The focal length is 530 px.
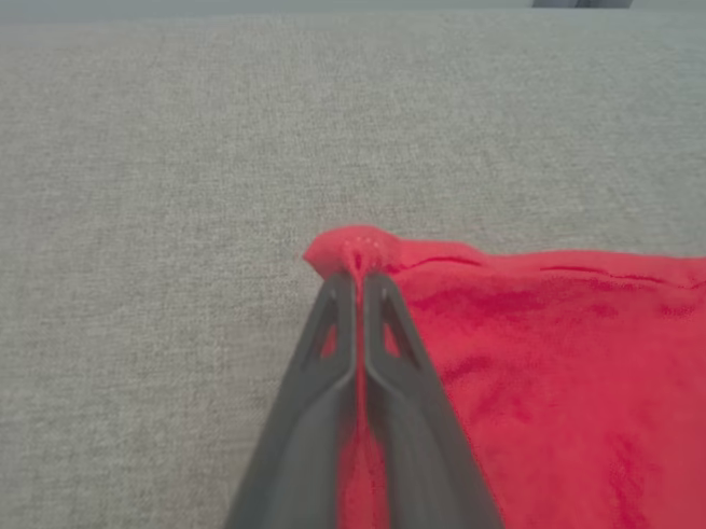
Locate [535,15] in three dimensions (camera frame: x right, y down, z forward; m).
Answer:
(0.096, -0.131, 0.272)

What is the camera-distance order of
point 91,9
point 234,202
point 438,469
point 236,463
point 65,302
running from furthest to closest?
point 91,9 > point 234,202 > point 65,302 > point 236,463 > point 438,469

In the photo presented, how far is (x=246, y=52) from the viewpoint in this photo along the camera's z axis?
0.23 m

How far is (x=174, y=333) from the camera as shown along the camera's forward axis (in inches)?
5.59

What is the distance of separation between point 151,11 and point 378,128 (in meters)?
0.40

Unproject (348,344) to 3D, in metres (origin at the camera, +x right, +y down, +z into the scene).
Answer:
(-0.001, 0.012, 0.083)

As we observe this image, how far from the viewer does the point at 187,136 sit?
19.1 centimetres

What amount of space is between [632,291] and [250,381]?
10.7 centimetres

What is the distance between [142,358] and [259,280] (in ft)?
0.12

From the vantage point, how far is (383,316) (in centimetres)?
9.0

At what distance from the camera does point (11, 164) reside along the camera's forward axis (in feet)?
0.59

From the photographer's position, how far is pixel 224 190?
0.17 m

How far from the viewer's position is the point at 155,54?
228 millimetres

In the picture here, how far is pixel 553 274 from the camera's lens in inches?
5.65

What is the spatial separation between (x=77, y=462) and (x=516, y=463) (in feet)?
0.33

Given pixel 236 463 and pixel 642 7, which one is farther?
pixel 642 7

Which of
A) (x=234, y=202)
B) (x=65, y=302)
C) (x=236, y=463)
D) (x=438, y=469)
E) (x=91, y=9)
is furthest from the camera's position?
(x=91, y=9)

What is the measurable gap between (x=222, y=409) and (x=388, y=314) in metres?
0.06

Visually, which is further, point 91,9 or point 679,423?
point 91,9

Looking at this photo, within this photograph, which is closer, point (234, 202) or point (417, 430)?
point (417, 430)

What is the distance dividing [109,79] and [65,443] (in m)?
0.15

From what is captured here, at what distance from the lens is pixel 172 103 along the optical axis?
204 mm

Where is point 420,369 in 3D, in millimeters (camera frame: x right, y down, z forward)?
(10, 16, 79)
